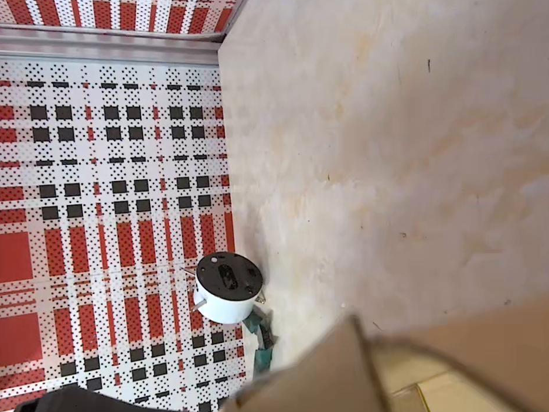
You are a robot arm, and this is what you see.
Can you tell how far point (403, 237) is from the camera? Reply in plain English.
Approximately 0.258 metres.
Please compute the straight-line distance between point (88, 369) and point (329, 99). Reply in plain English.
Somewhere around 0.538 metres.
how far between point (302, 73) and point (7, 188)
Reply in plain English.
Around 0.472 metres.
